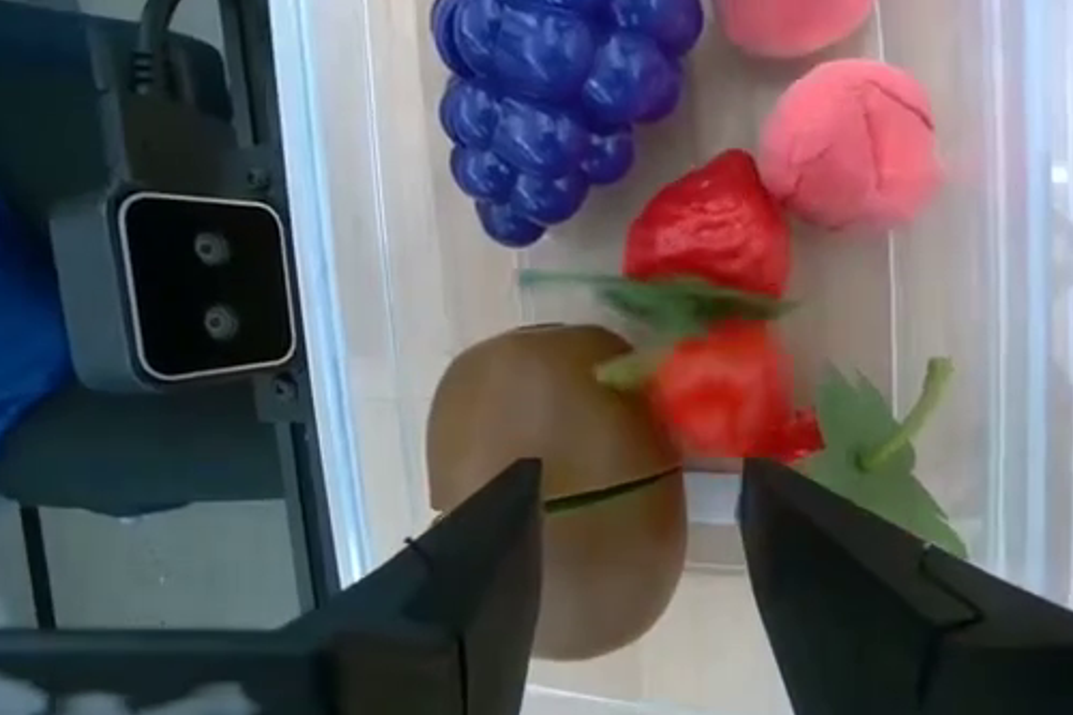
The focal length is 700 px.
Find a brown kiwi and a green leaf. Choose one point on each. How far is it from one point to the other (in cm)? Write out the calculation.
Brown kiwi: at (520, 402), depth ~ 12.7 cm
Green leaf: at (859, 469), depth ~ 13.0 cm
Difference across the image ~ 6.4 cm
Depth difference = 13.0 - 12.7 = 0.3 cm
Distance = sqrt(difference across the image**2 + depth difference**2) = sqrt(6.4**2 + 0.3**2) = 6.4 cm
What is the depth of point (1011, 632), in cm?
5.7
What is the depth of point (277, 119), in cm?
18.9
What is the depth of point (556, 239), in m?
0.165
